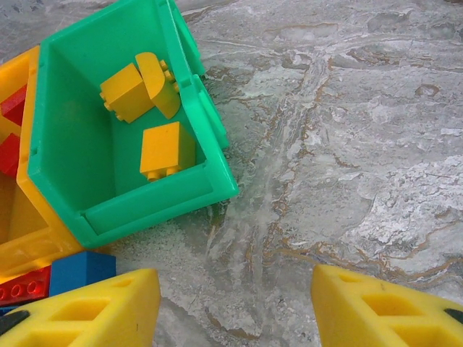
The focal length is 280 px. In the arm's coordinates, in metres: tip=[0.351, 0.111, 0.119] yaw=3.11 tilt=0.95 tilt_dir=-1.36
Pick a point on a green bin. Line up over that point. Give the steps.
Green bin: pixel (85, 152)
Where the gripper would land: (286, 297)
Error right in the image ≈ -0.144 m
Error up in the image ≈ 0.111 m
Image right, in the arm's axes = (cos(yaw), sin(yaw)) = (cos(3.11), sin(3.11)) = (-1.000, 0.032)
Image up, in the arm's axes = (-sin(yaw), cos(yaw)) = (-0.032, -1.000)
Move = error right × image right + error up × image up = -0.144 × (-1.000, 0.032) + 0.111 × (-0.032, -1.000) = (0.140, -0.116) m
Goal = tip + move = (0.351, 0.111) + (0.140, -0.116) = (0.491, -0.005) m
Length of the move = √(0.140² + (-0.116)²) = 0.182 m
Lined up already (within 0.02 m)? 0.182 ≥ 0.02, so no
